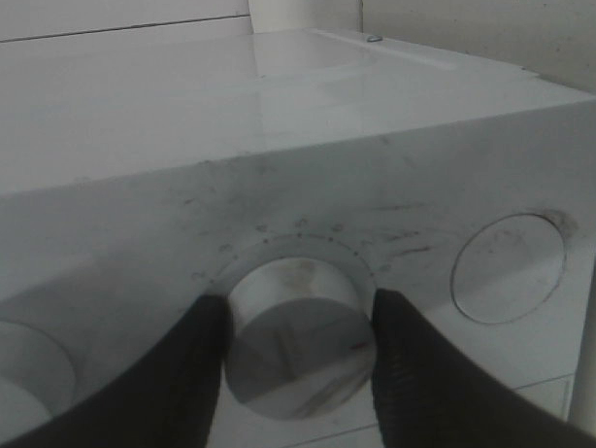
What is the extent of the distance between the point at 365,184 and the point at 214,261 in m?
0.040

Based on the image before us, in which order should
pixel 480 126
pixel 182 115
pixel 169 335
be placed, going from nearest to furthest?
pixel 169 335
pixel 480 126
pixel 182 115

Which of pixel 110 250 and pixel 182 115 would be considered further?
pixel 182 115

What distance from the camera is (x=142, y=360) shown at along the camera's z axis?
0.087m

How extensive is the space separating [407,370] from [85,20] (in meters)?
0.800

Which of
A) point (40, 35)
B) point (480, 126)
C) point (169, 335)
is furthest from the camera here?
point (40, 35)

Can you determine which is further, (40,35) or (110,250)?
(40,35)

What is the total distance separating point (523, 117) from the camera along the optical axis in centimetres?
11.7

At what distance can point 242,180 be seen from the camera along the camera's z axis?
0.357ft

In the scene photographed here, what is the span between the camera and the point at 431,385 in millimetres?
79

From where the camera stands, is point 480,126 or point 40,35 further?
point 40,35

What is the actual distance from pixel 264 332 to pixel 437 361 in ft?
0.123

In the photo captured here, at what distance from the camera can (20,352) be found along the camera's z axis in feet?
0.354

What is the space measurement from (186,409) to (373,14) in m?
0.297

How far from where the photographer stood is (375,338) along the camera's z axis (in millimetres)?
113

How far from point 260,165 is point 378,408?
6.1 centimetres

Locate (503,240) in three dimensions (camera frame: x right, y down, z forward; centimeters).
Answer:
(5.4, 0.4, 12.9)

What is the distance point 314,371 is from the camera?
11.3 cm

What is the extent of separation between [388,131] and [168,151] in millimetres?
52

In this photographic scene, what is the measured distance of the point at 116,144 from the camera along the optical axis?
12.2cm

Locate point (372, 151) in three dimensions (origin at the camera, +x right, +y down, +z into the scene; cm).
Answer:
(1.7, -1.7, 11.2)

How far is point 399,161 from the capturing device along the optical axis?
115mm

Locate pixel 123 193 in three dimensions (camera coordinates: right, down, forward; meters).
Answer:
(-0.038, -0.007, 0.105)
